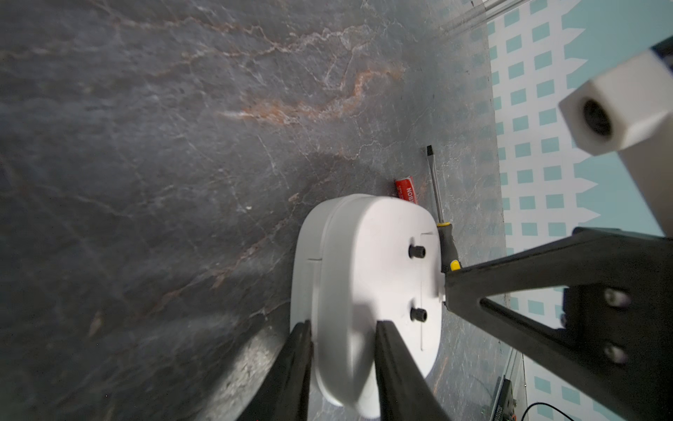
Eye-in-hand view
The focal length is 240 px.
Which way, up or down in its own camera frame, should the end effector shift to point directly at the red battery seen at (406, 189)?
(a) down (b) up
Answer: b
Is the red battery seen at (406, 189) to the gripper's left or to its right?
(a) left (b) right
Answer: b
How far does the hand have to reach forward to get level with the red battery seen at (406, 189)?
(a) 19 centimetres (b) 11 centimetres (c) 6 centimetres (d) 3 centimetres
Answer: b
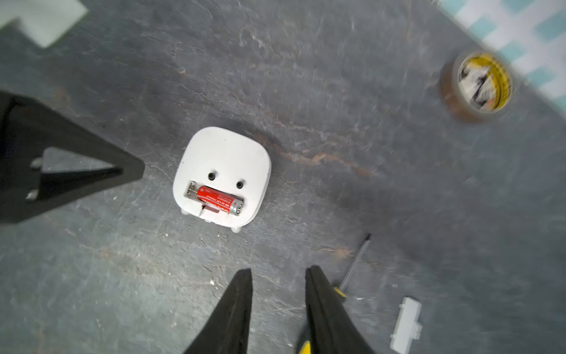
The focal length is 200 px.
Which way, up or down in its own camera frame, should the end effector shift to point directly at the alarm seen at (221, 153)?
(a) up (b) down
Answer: a
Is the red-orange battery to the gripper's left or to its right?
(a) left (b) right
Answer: a
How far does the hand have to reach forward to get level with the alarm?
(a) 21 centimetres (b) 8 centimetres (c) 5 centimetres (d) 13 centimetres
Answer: d
